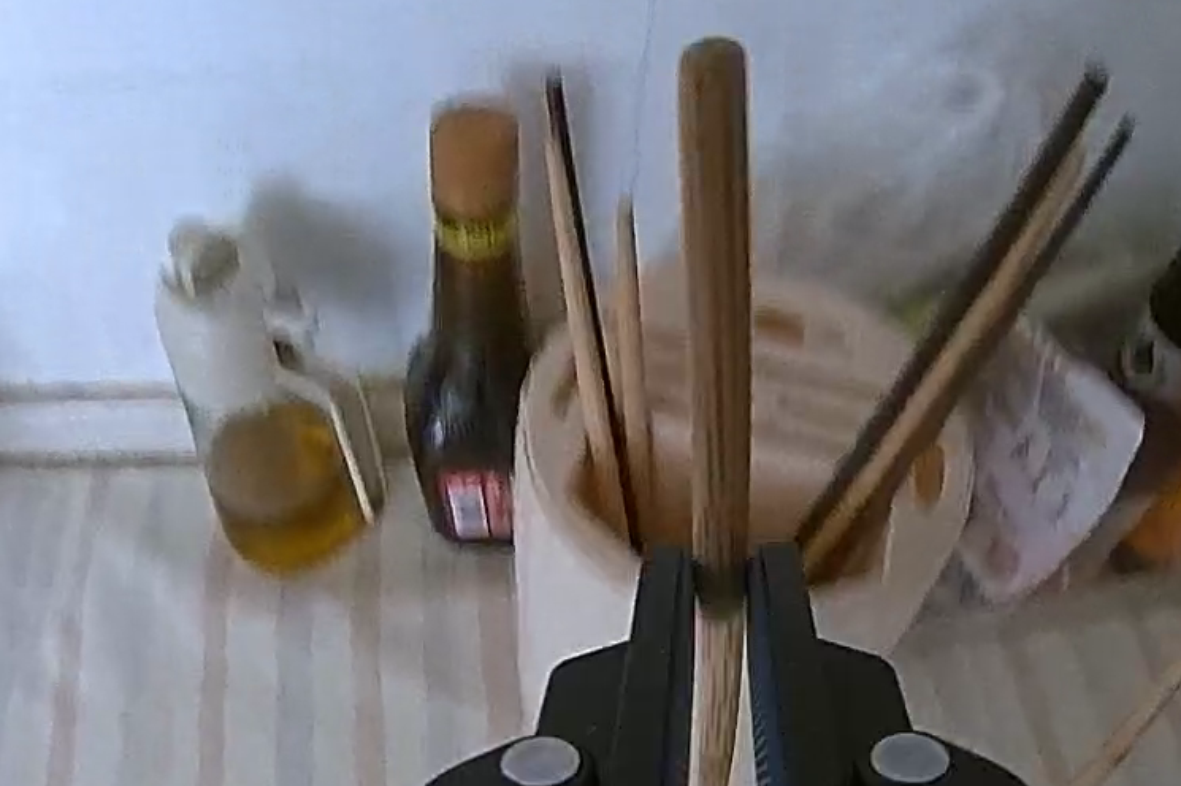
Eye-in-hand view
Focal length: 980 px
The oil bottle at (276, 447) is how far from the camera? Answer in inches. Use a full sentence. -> In camera coordinates, the oil bottle at (276, 447) has a depth of 15.3 in.
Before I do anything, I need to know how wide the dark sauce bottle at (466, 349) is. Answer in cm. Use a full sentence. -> The breadth of the dark sauce bottle at (466, 349) is about 4.1 cm.
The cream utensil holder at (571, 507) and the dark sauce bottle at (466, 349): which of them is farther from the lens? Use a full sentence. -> Depth comparison of the cream utensil holder at (571, 507) and the dark sauce bottle at (466, 349): the farther is the dark sauce bottle.
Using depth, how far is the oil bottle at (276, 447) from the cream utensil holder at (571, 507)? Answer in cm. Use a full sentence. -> Between the oil bottle at (276, 447) and the cream utensil holder at (571, 507), the distance is 18.2 cm.
